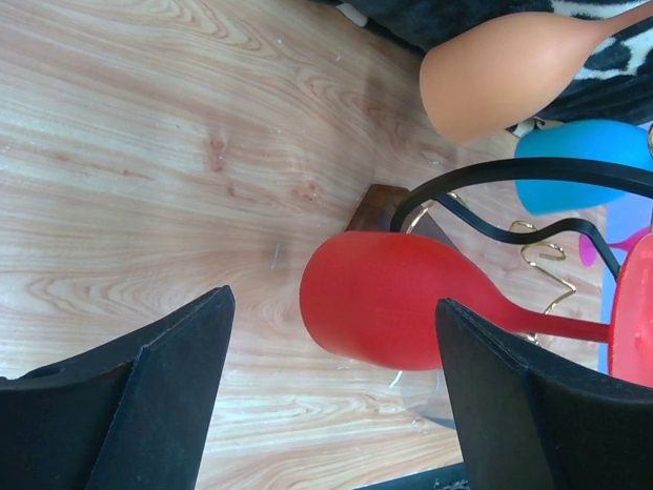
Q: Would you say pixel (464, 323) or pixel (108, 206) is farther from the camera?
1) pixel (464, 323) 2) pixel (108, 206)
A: 2
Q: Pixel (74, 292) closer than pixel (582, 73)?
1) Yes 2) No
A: 1
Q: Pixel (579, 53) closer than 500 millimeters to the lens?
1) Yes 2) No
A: 1
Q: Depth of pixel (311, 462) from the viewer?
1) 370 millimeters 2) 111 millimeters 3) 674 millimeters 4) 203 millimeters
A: 1
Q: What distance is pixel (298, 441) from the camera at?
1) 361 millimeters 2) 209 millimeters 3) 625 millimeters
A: 1
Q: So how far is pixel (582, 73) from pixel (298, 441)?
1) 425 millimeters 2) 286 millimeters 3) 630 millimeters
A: 1
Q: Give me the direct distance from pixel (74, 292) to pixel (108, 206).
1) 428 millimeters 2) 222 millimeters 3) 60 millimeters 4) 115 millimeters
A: 3
